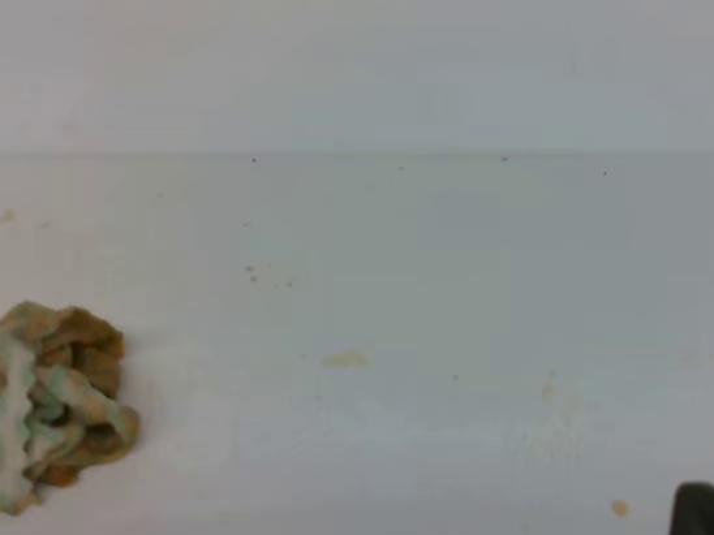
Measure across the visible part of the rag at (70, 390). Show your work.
Physical size ≈ 7.9 cm
Endpoints: (70, 307), (70, 484)
Apparent size = 484 − 307 = 177 px
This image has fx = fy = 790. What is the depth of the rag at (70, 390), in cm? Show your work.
Depth = focal length × physical size / apparent size = 790 × 7.9 / 177 = 35.3 cm
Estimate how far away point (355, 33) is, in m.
0.542
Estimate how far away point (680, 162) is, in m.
0.583
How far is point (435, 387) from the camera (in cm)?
39.7
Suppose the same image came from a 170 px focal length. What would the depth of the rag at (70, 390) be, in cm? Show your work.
Depth = focal length × physical size / apparent size = 170 × 7.9 / 177 = 7.6 cm
